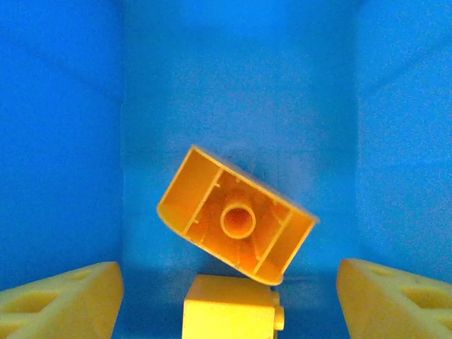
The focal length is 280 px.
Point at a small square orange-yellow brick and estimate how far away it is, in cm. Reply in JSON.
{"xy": [224, 307], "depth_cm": 11.2}
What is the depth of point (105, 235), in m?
0.134
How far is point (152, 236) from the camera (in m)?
0.149
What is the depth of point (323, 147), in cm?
14.5
